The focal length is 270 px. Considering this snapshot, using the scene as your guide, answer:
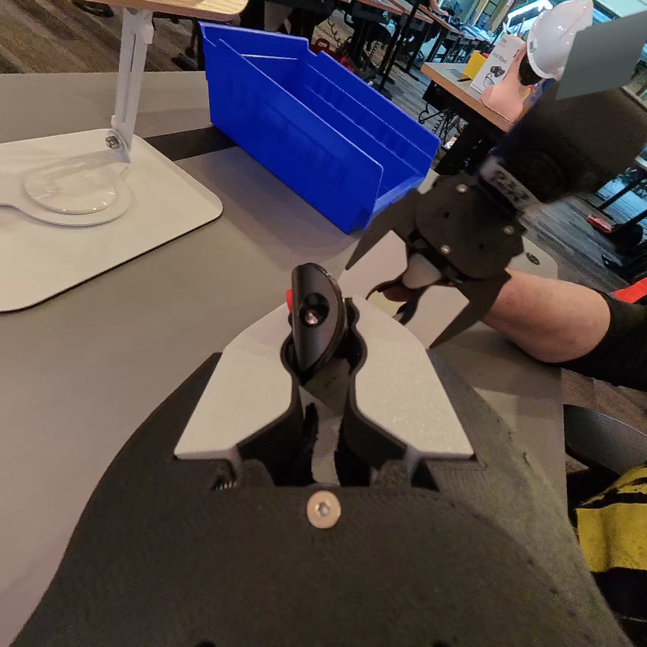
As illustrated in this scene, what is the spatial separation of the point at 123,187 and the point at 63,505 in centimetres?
27.0

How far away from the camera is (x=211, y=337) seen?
0.760ft

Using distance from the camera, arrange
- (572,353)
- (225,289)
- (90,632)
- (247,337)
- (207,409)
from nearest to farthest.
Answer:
(90,632), (207,409), (247,337), (225,289), (572,353)

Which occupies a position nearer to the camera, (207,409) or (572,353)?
(207,409)

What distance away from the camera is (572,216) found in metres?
3.772

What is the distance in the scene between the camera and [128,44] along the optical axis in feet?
0.683

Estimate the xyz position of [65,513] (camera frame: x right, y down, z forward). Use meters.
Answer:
(-0.142, 0.104, 0.149)

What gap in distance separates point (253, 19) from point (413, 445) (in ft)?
9.583

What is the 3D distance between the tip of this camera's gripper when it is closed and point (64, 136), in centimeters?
35.3

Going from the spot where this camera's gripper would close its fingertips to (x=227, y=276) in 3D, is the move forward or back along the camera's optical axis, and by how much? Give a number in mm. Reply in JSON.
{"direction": "forward", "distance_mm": 126}

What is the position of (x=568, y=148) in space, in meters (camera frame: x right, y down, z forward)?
(0.091, -0.065, 0.101)

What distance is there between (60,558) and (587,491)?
500mm

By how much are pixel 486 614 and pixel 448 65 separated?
7.527ft

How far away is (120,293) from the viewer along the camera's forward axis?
0.223 m

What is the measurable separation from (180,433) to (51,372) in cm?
18.4

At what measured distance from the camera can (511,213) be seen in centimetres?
17.6

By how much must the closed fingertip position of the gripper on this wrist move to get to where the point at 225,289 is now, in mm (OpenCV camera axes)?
(-95, -22, 118)

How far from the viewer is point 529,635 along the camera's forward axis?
0.120 feet

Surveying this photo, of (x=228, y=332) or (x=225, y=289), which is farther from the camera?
(x=225, y=289)

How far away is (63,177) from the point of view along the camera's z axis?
247 millimetres

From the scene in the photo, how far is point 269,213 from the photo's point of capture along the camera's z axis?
0.343m

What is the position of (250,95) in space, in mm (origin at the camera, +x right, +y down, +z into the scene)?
(-89, -277, 330)

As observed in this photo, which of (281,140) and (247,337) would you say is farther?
(281,140)

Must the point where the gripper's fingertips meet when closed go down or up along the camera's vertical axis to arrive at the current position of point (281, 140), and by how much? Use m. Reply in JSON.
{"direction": "up", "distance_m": 0.222}

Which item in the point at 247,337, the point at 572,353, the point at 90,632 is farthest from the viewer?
the point at 572,353

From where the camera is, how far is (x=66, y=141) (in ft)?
0.915

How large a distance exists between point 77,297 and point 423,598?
0.272 metres
